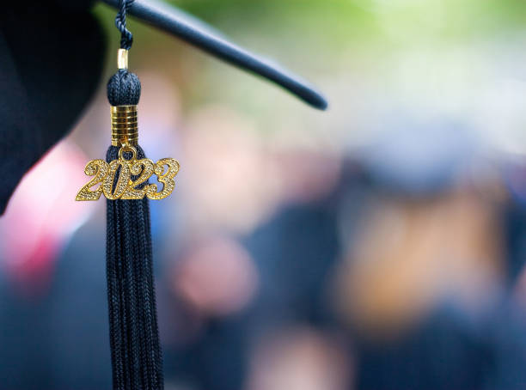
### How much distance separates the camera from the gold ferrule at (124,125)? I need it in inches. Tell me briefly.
From the viewpoint of this photo, the gold ferrule at (124,125) is 7.6 inches away.

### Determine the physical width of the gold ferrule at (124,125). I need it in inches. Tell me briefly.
The gold ferrule at (124,125) is approximately 0.3 inches in width.

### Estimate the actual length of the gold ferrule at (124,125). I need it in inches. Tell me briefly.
End to end, the gold ferrule at (124,125) spans about 0.5 inches.

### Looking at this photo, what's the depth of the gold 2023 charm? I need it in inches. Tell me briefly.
The gold 2023 charm lies at roughly 7.6 inches from the camera.

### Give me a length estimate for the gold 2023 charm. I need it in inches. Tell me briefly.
The estimated length of the gold 2023 charm is 1.2 inches.

